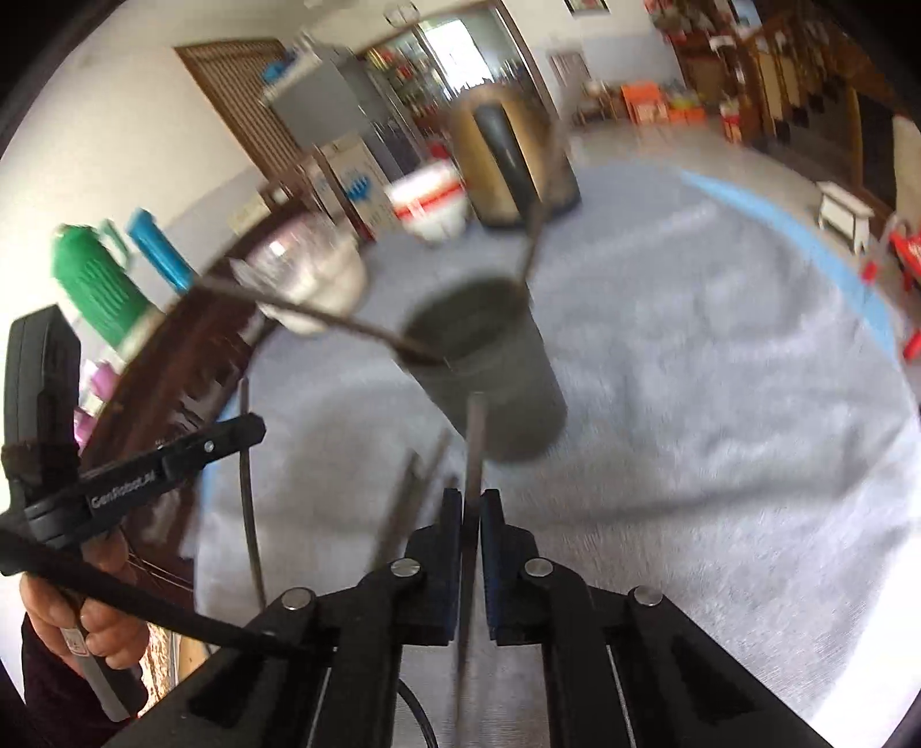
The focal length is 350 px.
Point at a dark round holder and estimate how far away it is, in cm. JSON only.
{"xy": [481, 325], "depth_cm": 21.2}
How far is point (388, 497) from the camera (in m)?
0.26
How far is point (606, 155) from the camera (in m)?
2.07
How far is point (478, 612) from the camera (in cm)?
18.2
